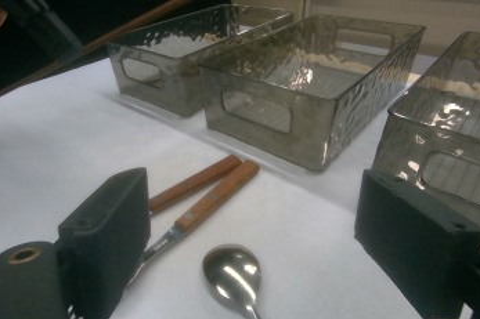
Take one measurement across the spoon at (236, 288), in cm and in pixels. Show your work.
True size ≈ 3.1 cm
Edge pixels: (213, 291), (259, 286)
Size in pixels = √((259 - 213)² + (291 - 286)²) = 46 px
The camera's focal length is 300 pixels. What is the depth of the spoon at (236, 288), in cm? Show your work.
Depth = focal length · true size / size in pixels = 300 · 3.1 / 46 = 20.2 cm
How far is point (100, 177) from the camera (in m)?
0.297
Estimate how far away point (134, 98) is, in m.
0.429
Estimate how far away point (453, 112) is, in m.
0.358
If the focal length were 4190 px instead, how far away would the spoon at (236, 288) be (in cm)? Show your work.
Depth = focal length · true size / size in pixels = 4190 · 3.1 / 46 = 282.4 cm
